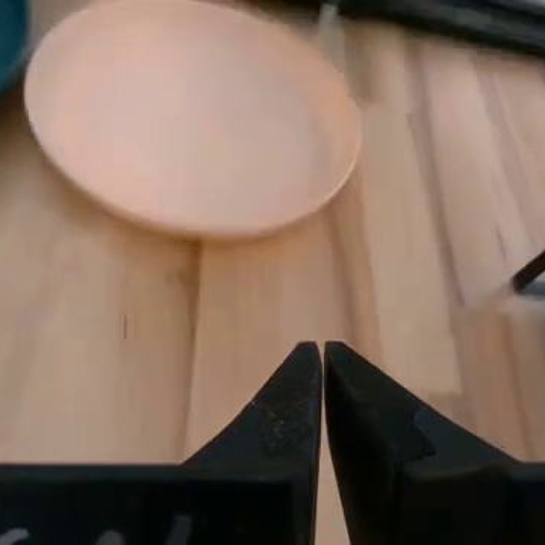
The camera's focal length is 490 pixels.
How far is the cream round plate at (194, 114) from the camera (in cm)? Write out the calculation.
Actual size ≈ 19.0 cm
Edge pixels: (29, 65), (350, 169)
Size in pixels = √((350 - 29)² + (169 - 65)²) = 337 px
Distance = focal length · actual size / size in pixels = 490 · 19.0 / 337 = 27.6 cm
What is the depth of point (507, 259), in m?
0.297
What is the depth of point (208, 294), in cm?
23.6
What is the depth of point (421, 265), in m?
0.278
